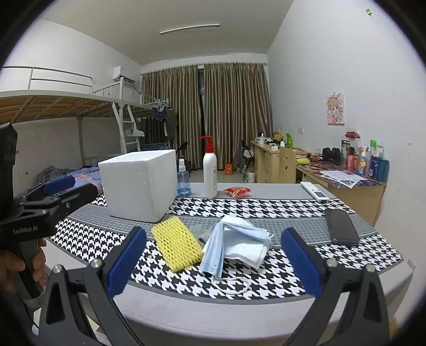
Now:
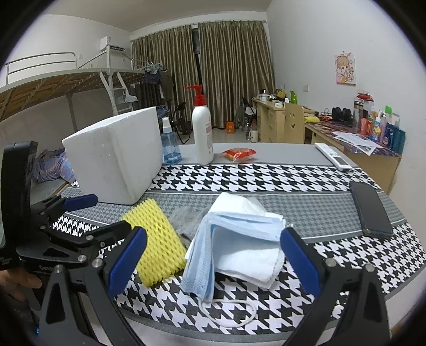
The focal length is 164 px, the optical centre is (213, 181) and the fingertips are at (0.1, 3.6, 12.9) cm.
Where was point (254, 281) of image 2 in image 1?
[248, 261]
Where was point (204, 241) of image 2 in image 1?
[218, 235]
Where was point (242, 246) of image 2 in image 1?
[241, 241]
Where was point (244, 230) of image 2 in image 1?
[241, 231]
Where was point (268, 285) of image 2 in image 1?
[257, 266]
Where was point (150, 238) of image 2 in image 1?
[175, 240]
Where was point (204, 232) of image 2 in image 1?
[217, 230]
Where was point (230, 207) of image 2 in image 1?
[232, 223]
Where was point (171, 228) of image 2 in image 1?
[191, 234]
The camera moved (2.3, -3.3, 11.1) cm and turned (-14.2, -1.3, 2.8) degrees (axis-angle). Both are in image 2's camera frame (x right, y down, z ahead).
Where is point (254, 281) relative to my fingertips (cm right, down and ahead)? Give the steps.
Same point in image 1: (248, 261)
Lens distortion: too large to triangulate
Depth by eye ≈ 12.7 cm
Right of the camera ≈ 3.8 cm
Down from the camera ≈ 9.2 cm
Offset = (right, down, depth) - fingertips = (3.8, 9.2, 12.7) - (0.1, 3.6, 12.9) = (3.7, 5.6, -0.2) cm
Between the fingers? no
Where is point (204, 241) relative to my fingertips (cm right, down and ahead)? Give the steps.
Same point in image 1: (218, 235)
Lens distortion: small
Corrected for the turn = (218, 235) rotated by (14.2, 1.3, -2.8) degrees = (223, 192)
Parallax in y = 192 - 241 = -49 px
Pixels from centre = 192 - 181 = 11 px
Depth = (focal length × move down - pixels from centre × move ahead) / parallax = (164 × (-3.3) - 11 × 11.1) / (-49) = (-541.2 - 122.1) / (-49) = -663.3 / (-49) = 13.5 cm
Right of the camera ≈ -0.7 cm
Down from the camera ≈ 5.1 cm
Offset = (right, down, depth) - fingertips = (-0.7, 5.1, 13.5) - (0.1, 3.6, 12.9) = (-0.8, 1.5, 0.6) cm
Between the fingers? maybe
